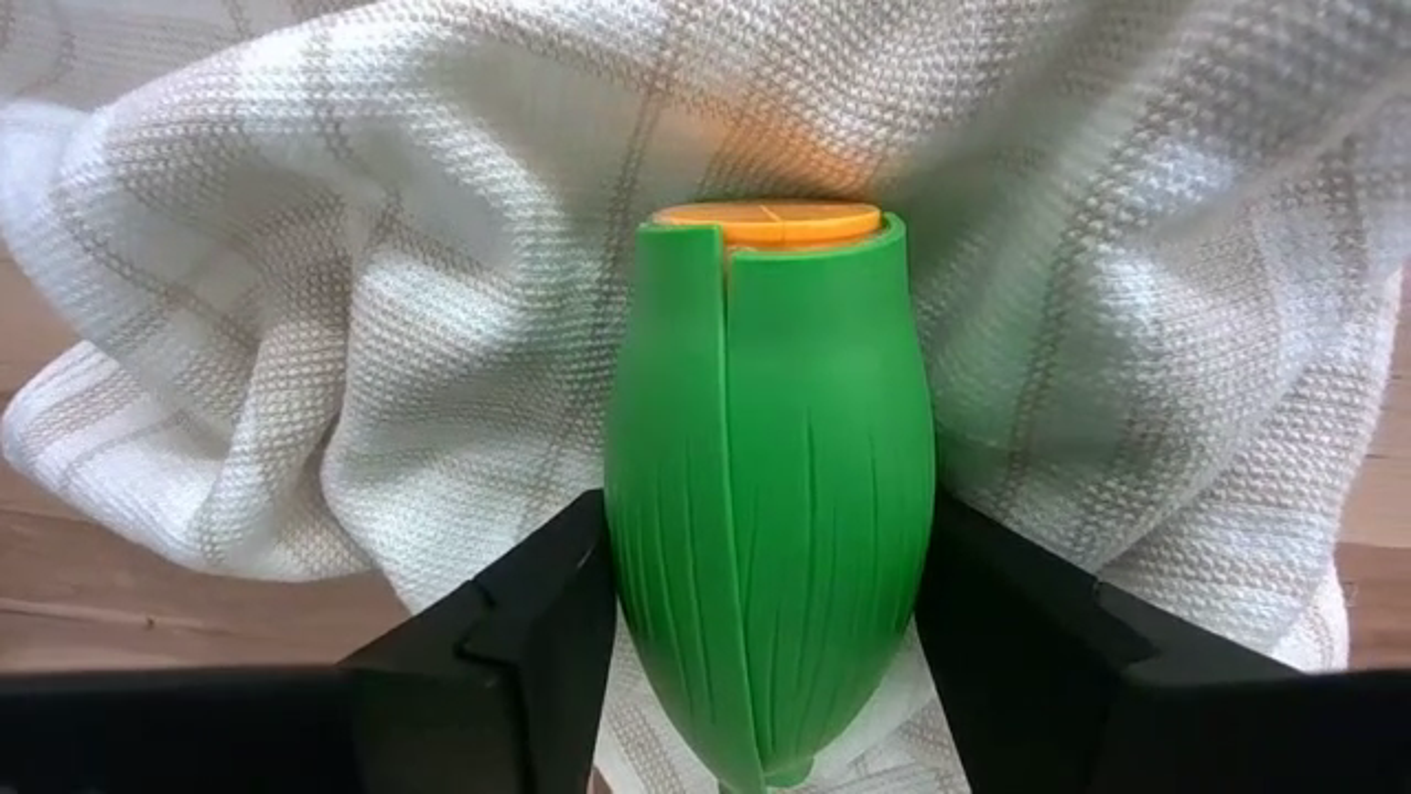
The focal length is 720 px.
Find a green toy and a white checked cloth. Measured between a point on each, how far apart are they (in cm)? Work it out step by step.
Green toy: at (772, 437), depth ≈ 7.9 cm
White checked cloth: at (331, 188), depth ≈ 9.5 cm
Difference across the image ≈ 6.6 cm
Depth difference = 9.5 − 7.9 = 1.6 cm
Total distance = √(difference across the image² + depth difference²) = √(6.6² + 1.6²) = 6.8 cm
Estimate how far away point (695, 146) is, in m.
0.086
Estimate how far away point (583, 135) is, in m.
0.088
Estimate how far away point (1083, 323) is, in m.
0.076
